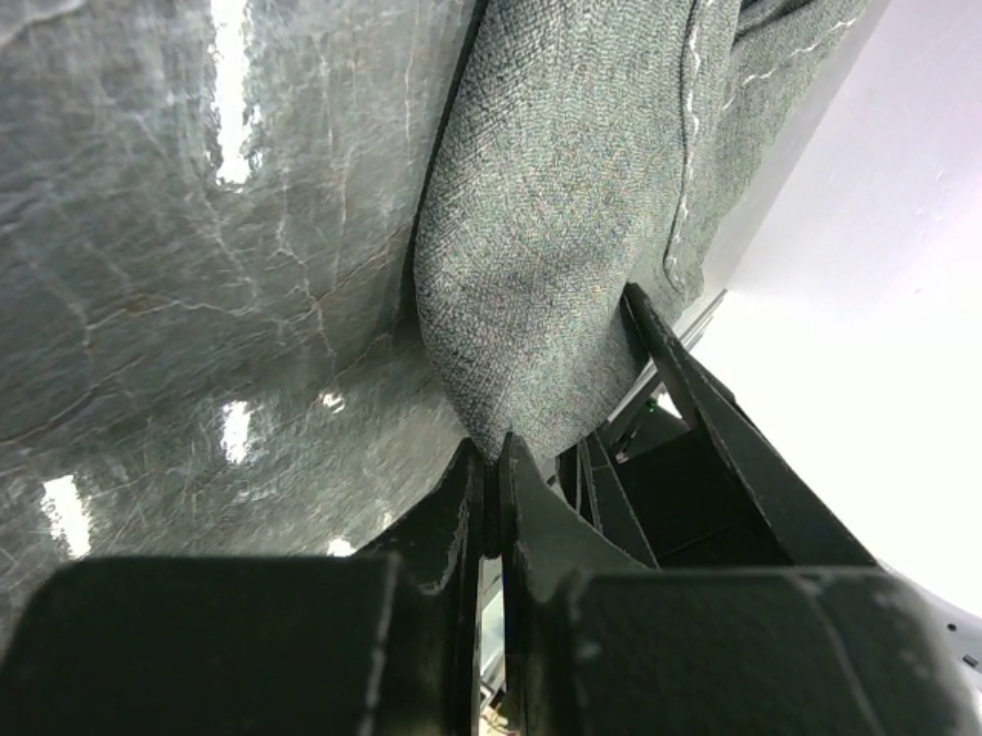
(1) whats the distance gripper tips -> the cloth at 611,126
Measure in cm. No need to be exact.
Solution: 8 centimetres
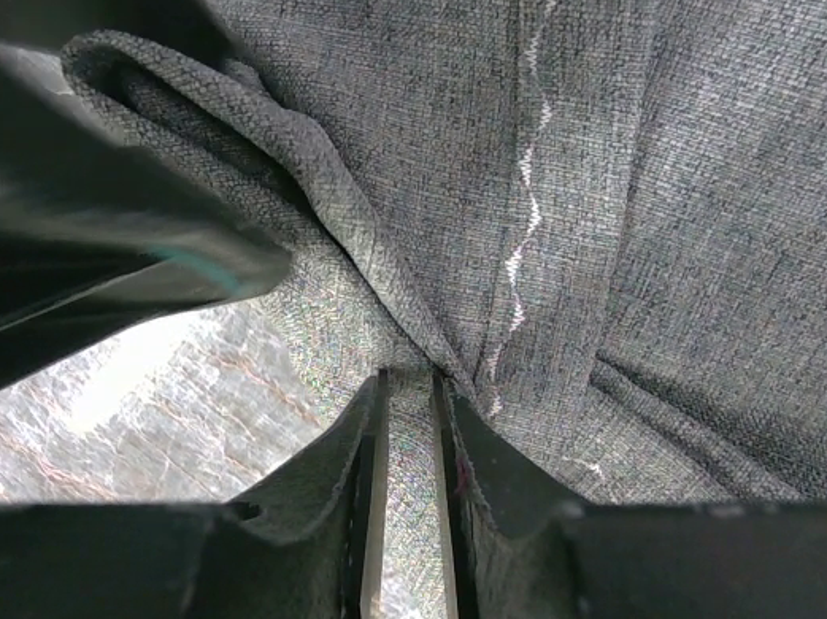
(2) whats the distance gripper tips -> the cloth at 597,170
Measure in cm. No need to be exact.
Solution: 7 centimetres
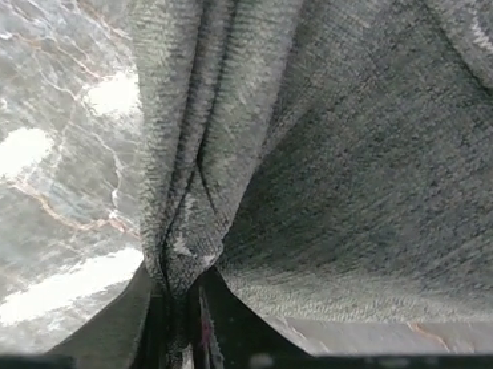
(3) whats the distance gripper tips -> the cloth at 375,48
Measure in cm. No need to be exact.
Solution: 8 centimetres
